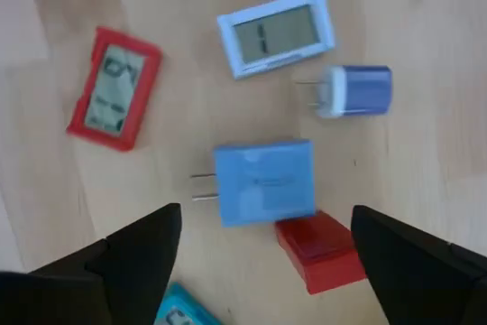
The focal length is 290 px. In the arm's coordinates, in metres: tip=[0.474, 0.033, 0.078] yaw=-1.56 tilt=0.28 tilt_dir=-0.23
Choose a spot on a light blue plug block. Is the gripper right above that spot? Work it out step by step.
Light blue plug block: pixel (261, 181)
Spot straight below the gripper: (250, 193)
Offset right in the picture ≈ 0.006 m
Offset up in the picture ≈ 0.007 m
Picture right, in the arm's axes = (cos(yaw), sin(yaw)) = (cos(-1.56), sin(-1.56)) = (0.011, -1.000)
Picture up, in the arm's axes = (-sin(yaw), cos(yaw)) = (1.000, 0.011)
Move = offset right * picture right + offset up * picture up = 0.006 * (0.011, -1.000) + 0.007 * (1.000, 0.011) = (0.007, -0.006) m
Goal = tip + move = (0.474, 0.033) + (0.007, -0.006) = (0.481, 0.027) m
Distance to move = sqrt(0.007^2 + (-0.006)^2) = 0.009 m
Lined up (within 0.02 m)? 0.009 < 0.02, so yes
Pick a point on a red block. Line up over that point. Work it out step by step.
Red block: pixel (320, 253)
Spot straight below the gripper: (250, 193)
Offset right in the picture ≈ 0.032 m
Offset up in the picture ≈ -0.026 m
Picture right, in the arm's axes = (cos(yaw), sin(yaw)) = (cos(-1.56), sin(-1.56)) = (0.011, -1.000)
Picture up, in the arm's axes = (-sin(yaw), cos(yaw)) = (1.000, 0.011)
Move = offset right * picture right + offset up * picture up = 0.032 * (0.011, -1.000) + (-0.026) * (1.000, 0.011) = (-0.026, -0.032) m
Goal = tip + move = (0.474, 0.033) + (-0.026, -0.032) = (0.448, 0.001) m
Distance to move = sqrt((-0.026)^2 + (-0.032)^2) = 0.041 m
Already lined up (within 0.02 m)? 0.041 >= 0.02, so no
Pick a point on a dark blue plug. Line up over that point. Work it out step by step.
Dark blue plug: pixel (357, 90)
Spot straight below the gripper: (250, 193)
Offset right in the picture ≈ 0.059 m
Offset up in the picture ≈ 0.056 m
Picture right, in the arm's axes = (cos(yaw), sin(yaw)) = (cos(-1.56), sin(-1.56)) = (0.011, -1.000)
Picture up, in the arm's axes = (-sin(yaw), cos(yaw)) = (1.000, 0.011)
Move = offset right * picture right + offset up * picture up = 0.059 * (0.011, -1.000) + 0.056 * (1.000, 0.011) = (0.057, -0.058) m
Goal = tip + move = (0.474, 0.033) + (0.057, -0.058) = (0.531, -0.025) m
Distance to move = sqrt(0.057^2 + (-0.058)^2) = 0.081 m
Already lined up (within 0.02 m)? 0.081 >= 0.02, so no
